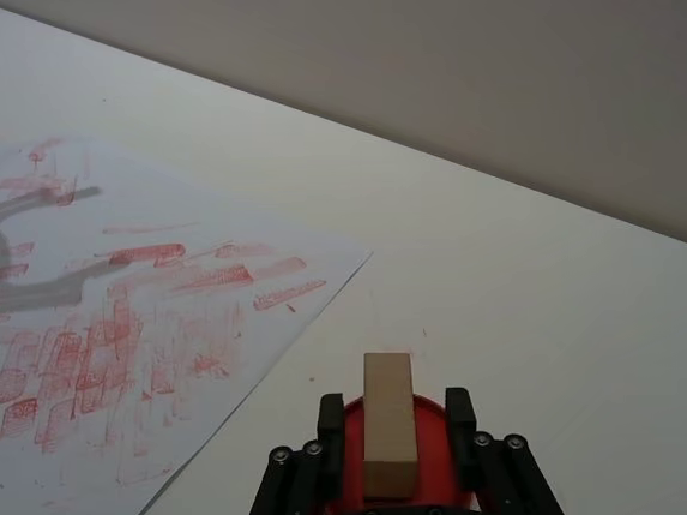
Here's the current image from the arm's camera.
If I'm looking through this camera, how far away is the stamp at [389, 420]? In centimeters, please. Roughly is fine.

About 16 centimeters.

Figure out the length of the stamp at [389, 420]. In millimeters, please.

About 50 millimeters.

